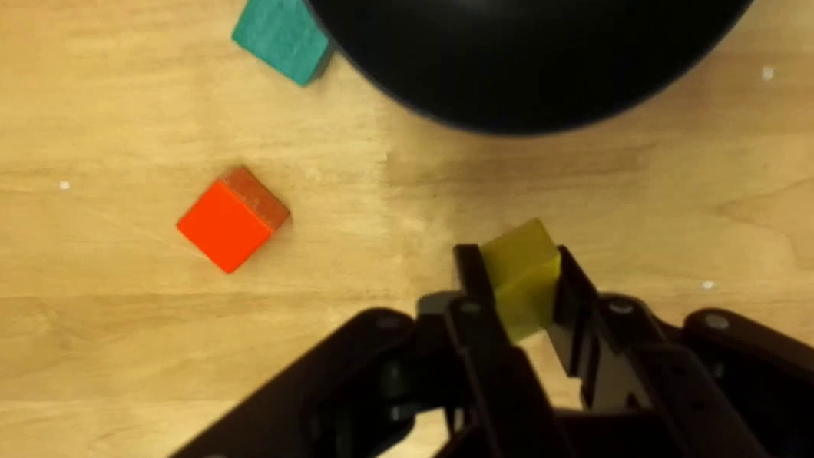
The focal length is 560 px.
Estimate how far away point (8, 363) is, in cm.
35.7
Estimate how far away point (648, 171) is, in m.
0.28
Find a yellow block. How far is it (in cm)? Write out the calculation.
Location: (520, 255)
Edge pixels: (505, 233), (547, 324)
Apparent size = √((547 - 505)² + (324 - 233)²) = 100 px
Actual size ≈ 2.8 cm
Depth = focal length · actual size / apparent size = 560 · 2.8 / 100 = 15.7 cm
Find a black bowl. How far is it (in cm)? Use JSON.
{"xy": [530, 45], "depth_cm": 24.7}
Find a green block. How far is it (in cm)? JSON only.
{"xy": [278, 32], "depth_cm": 23.9}
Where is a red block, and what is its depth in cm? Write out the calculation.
Location: (236, 214)
Edge pixels: (202, 250), (263, 187)
Apparent size = √((263 - 202)² + (250 - 187)²) = 88 px
Actual size ≈ 4.4 cm
Depth = focal length · actual size / apparent size = 560 · 4.4 / 88 = 28.0 cm
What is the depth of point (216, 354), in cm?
34.1
